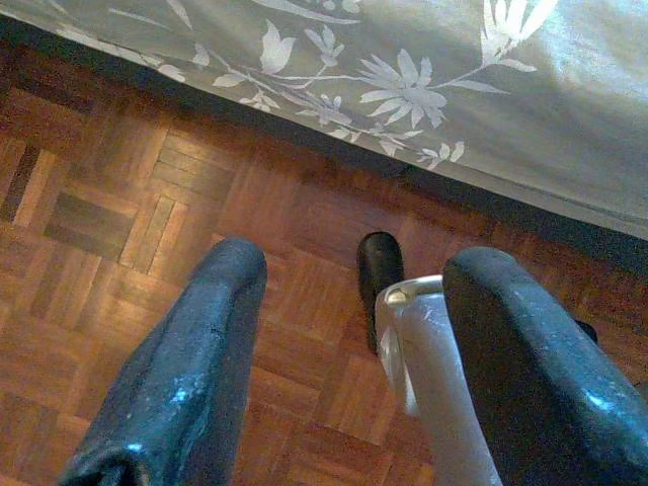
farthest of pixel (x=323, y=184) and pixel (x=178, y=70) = pixel (x=323, y=184)
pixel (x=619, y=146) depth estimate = 30cm
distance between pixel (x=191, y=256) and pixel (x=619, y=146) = 59cm
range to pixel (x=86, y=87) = 67cm
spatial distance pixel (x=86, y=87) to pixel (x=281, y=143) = 34cm
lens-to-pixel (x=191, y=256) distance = 67cm
